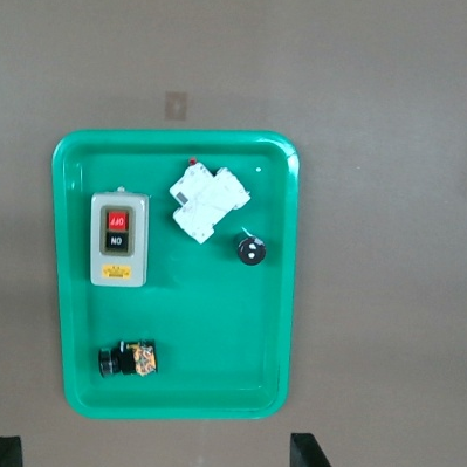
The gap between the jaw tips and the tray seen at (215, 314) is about 15.1 in.
